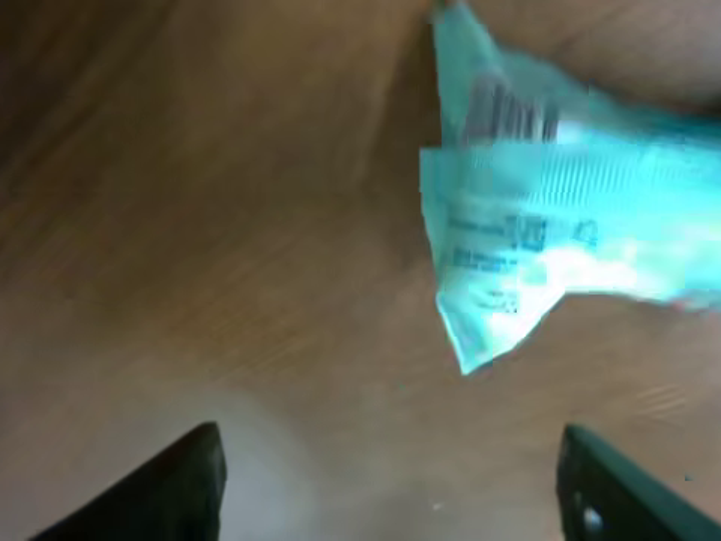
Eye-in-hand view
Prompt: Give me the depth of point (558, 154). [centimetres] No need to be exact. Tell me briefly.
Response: That's 9cm.

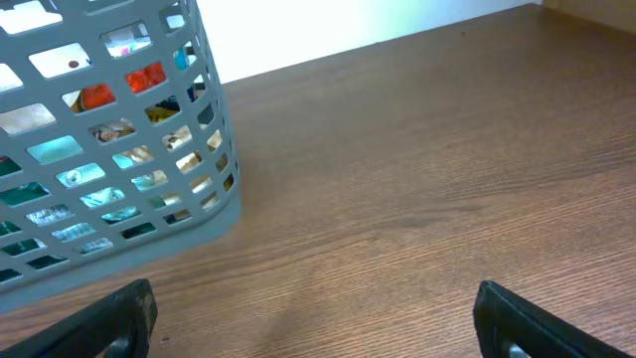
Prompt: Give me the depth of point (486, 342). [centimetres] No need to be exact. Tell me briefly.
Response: That's 9cm.

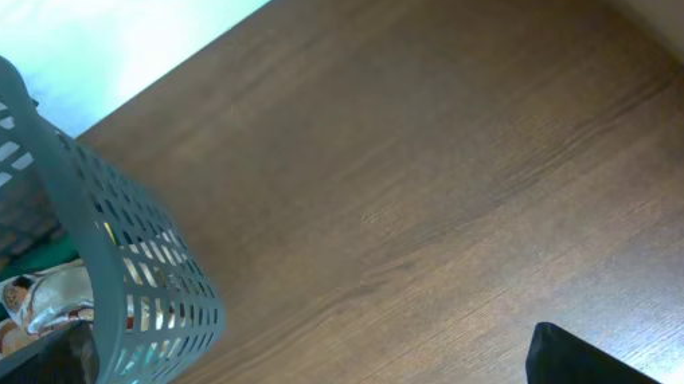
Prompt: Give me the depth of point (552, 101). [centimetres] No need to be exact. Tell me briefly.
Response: That's 52cm.

